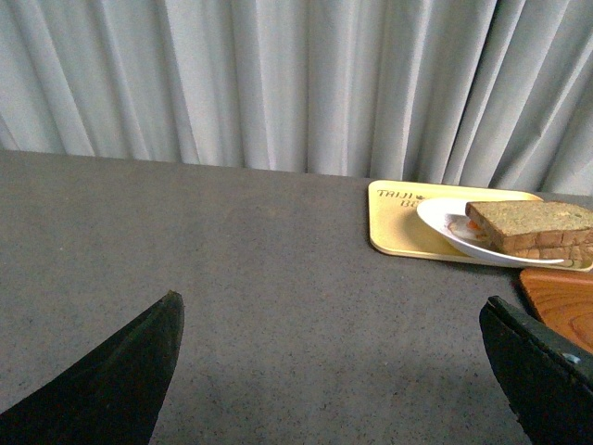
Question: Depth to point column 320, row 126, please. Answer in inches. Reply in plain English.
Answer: Point column 320, row 126 sits 27.6 inches from the camera.

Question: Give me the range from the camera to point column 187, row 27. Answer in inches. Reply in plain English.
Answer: In camera coordinates, point column 187, row 27 has a depth of 24.1 inches.

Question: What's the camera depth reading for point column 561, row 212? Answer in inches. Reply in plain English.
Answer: Seen from the camera, point column 561, row 212 lies at a depth of 18.5 inches.

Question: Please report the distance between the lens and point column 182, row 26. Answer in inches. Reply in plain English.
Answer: The camera sees point column 182, row 26 at a depth of 23.9 inches.

